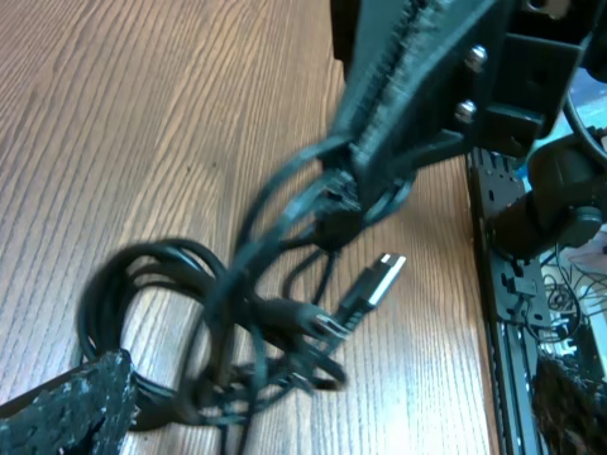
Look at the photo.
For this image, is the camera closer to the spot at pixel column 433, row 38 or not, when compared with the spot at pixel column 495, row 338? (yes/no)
yes
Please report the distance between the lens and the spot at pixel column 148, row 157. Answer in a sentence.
The depth is 41.4 centimeters.
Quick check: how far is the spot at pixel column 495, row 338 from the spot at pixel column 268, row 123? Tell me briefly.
~33.8 centimeters
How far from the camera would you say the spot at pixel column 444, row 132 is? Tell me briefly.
Roughly 15.3 centimeters from the viewpoint.
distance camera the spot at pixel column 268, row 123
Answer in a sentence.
Its depth is about 47.5 centimeters.
